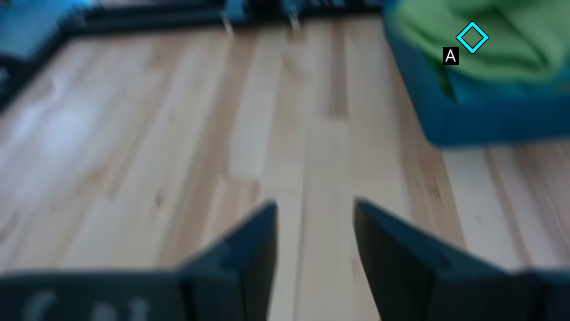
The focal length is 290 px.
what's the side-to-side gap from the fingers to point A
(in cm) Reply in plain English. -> To be in line with point A, the fingertips should slide 16.2 centimeters to the right.
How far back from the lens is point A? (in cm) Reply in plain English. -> The distance from the camera to point A is 26.7 centimeters.
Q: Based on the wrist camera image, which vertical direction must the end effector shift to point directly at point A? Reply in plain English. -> In the camera picture, the jaws need to travel toward point A by going up.
